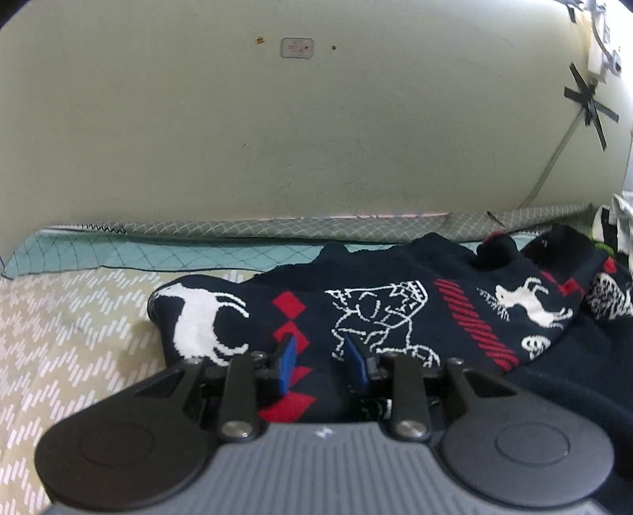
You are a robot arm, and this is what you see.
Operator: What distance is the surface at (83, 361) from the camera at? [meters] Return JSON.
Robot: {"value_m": 0.128}
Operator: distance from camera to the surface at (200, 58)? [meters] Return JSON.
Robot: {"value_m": 0.211}
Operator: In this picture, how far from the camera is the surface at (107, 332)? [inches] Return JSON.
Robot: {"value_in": 5.9}
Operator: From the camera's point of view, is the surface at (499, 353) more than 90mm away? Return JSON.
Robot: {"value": true}
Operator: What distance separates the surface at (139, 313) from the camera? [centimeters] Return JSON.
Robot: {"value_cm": 17.0}
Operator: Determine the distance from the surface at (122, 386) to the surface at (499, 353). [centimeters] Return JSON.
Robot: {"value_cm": 21.0}
